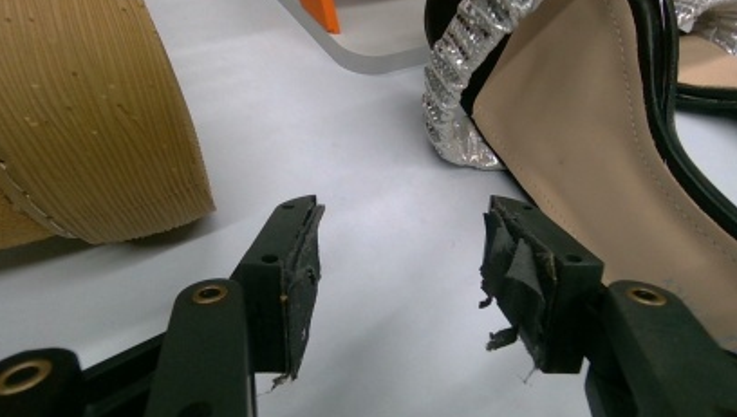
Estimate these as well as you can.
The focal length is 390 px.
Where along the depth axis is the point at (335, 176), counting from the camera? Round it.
approx. 17 cm
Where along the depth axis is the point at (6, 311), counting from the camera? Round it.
approx. 12 cm
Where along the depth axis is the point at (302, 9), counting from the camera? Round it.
approx. 25 cm
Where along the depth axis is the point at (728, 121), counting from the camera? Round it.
approx. 24 cm
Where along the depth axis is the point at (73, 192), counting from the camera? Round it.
approx. 10 cm
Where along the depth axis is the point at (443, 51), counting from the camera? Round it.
approx. 16 cm
